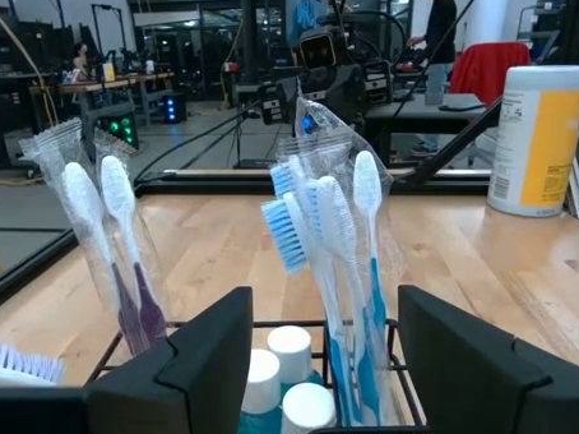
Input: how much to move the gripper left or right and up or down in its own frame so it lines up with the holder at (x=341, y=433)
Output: 0.5 in to the right, 2.9 in down
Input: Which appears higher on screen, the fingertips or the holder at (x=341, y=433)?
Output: the fingertips
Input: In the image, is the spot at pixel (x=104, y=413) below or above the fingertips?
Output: below
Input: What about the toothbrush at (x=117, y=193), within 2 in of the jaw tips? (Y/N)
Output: N
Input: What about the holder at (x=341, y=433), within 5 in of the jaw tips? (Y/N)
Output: Y
